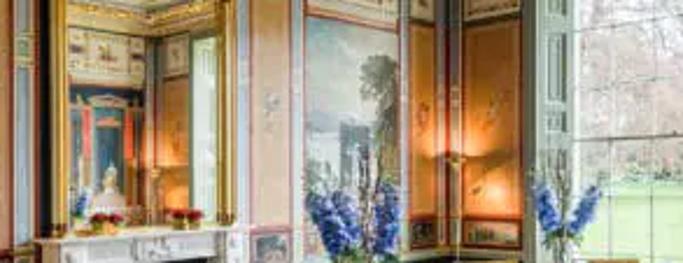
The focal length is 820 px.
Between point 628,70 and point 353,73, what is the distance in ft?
7.89

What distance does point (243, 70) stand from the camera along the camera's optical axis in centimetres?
609

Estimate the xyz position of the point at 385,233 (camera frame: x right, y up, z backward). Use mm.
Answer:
(150, -352, -2826)

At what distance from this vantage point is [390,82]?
288 inches

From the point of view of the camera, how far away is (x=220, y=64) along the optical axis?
588cm

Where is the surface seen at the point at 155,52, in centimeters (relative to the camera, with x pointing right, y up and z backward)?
(-127, 54, -555)

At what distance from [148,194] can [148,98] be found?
64cm

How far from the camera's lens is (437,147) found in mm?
7774

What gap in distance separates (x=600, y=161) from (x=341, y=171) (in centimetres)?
237

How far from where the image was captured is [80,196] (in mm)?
5066

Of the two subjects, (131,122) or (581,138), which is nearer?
(131,122)

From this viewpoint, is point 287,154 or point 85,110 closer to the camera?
point 85,110

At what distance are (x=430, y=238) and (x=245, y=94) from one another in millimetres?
2562

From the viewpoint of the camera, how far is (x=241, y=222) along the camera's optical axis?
6.05 m

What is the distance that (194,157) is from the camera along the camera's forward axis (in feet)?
18.8

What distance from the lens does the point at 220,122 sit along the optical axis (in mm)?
5872

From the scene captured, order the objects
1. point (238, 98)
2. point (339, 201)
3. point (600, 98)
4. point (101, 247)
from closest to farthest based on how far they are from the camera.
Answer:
point (339, 201) < point (101, 247) < point (238, 98) < point (600, 98)

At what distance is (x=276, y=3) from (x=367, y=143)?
149cm

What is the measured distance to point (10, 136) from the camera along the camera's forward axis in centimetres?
478

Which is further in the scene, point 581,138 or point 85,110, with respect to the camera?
point 581,138

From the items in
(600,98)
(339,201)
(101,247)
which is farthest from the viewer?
(600,98)

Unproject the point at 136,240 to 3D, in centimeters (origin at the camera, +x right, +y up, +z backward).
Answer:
(-131, -70, -522)

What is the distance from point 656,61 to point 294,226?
3353 mm
